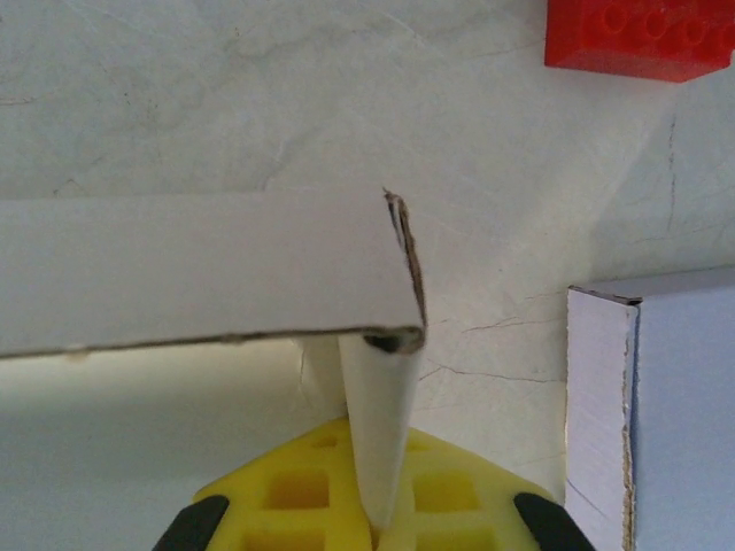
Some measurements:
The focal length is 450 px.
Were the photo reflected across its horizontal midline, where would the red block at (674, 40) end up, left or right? right
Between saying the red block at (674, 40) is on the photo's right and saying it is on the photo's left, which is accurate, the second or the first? the first
